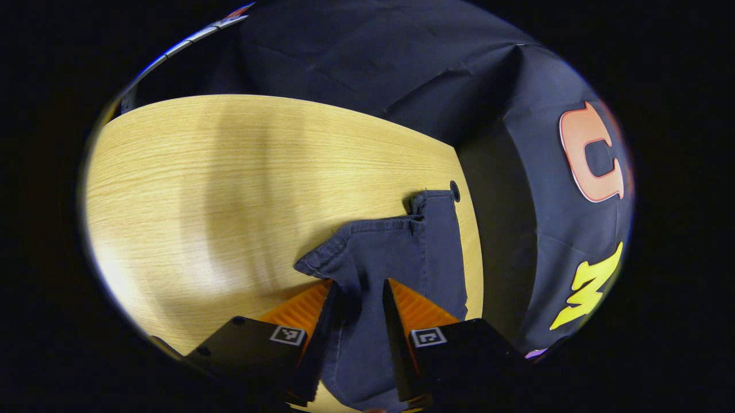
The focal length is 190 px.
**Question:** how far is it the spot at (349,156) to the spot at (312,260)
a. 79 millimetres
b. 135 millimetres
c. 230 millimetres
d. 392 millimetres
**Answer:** b. 135 millimetres

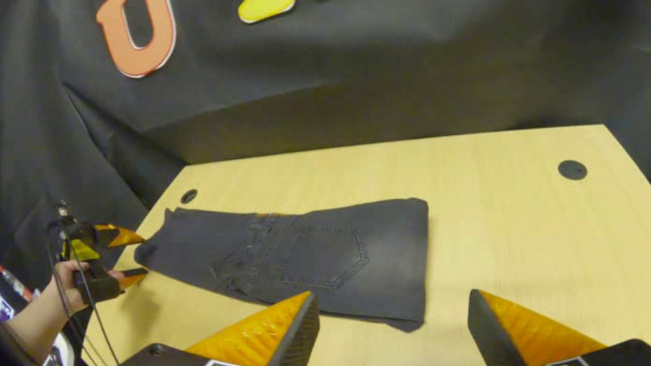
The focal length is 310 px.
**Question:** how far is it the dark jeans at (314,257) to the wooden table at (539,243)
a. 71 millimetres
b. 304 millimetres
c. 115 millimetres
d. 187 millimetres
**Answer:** b. 304 millimetres

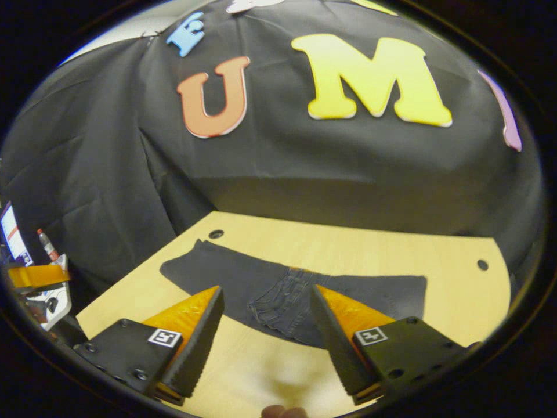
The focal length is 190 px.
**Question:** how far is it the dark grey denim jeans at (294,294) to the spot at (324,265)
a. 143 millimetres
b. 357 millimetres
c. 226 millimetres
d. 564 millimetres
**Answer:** a. 143 millimetres

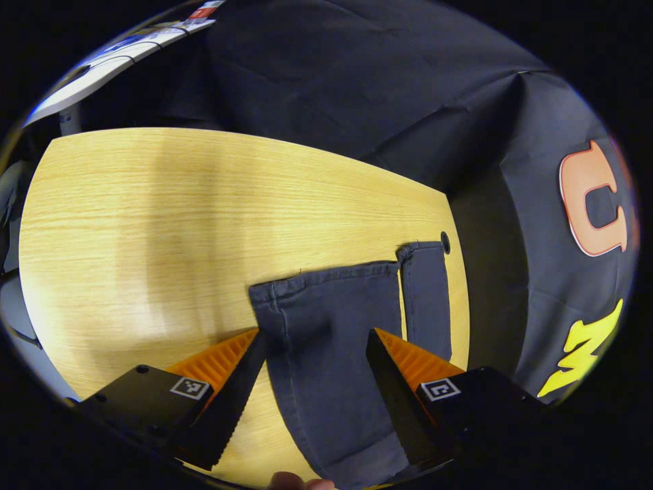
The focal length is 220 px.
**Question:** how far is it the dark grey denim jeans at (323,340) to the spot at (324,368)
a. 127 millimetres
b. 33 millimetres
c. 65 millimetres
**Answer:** b. 33 millimetres

